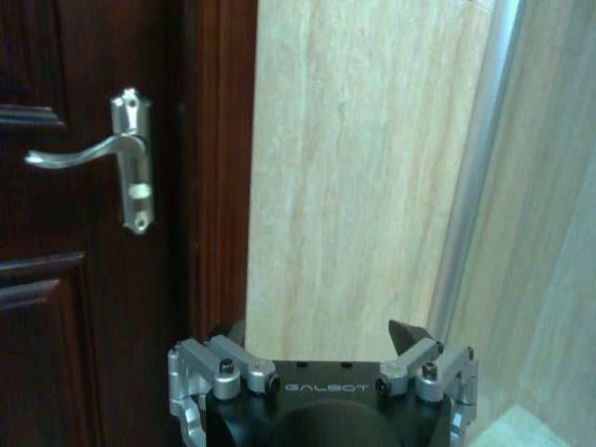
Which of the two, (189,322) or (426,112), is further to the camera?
(426,112)

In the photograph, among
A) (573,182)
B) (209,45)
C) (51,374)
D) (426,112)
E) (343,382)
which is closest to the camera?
(343,382)

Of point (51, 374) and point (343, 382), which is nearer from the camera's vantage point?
point (343, 382)

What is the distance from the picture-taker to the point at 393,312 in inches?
23.83

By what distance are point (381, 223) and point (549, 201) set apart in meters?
0.697

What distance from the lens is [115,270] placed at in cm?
41.2

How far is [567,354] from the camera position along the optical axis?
1.049 metres

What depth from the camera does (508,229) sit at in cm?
79.9

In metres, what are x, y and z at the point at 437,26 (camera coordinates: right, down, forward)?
(0.209, -0.232, 0.466)

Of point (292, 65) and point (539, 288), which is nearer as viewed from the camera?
point (292, 65)

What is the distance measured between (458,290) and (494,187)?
210 mm

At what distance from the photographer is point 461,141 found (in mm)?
569

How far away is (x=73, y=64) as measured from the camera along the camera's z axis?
0.336m

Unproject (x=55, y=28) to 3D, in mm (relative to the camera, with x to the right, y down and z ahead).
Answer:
(-261, -158, 322)

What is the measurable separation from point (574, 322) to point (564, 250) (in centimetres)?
18.4

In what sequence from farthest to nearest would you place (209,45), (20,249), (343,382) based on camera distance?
(20,249) > (209,45) > (343,382)

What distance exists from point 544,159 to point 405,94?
0.584 m

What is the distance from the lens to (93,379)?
436 millimetres

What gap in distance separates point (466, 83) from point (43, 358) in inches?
28.35

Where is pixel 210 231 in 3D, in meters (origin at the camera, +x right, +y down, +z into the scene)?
(-0.107, 0.004, 0.357)

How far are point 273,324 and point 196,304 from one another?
0.123 meters

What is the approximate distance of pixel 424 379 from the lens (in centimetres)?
12.6

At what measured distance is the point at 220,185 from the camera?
349 mm
